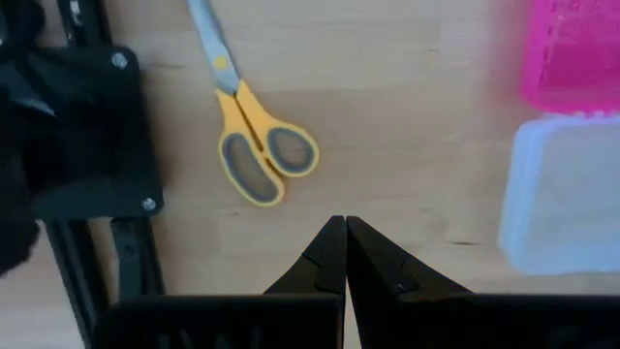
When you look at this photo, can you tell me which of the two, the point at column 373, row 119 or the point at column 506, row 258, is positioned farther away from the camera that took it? point at column 506, row 258
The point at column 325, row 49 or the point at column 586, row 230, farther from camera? point at column 586, row 230
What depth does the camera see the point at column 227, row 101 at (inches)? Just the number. 9.5
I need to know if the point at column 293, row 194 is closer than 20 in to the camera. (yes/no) Yes.
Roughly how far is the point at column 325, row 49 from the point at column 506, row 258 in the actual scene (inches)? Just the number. 10.1
